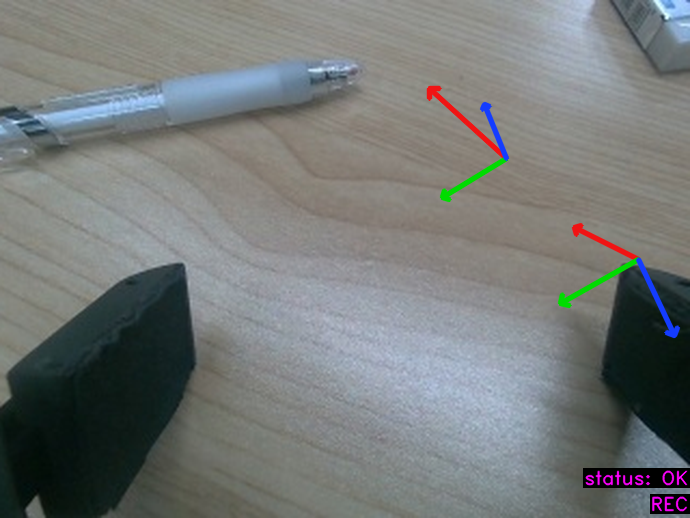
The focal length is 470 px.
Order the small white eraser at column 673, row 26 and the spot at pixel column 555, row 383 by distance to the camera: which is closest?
the spot at pixel column 555, row 383

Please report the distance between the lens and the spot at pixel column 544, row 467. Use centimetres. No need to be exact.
9cm

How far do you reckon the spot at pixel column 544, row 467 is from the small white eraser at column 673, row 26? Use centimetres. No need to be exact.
13cm

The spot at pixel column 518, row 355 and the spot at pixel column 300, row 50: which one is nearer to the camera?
the spot at pixel column 518, row 355

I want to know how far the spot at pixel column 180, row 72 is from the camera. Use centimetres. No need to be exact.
14cm

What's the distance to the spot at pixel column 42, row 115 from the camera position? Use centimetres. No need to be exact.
12cm

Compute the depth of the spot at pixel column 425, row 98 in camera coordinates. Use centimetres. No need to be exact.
13cm

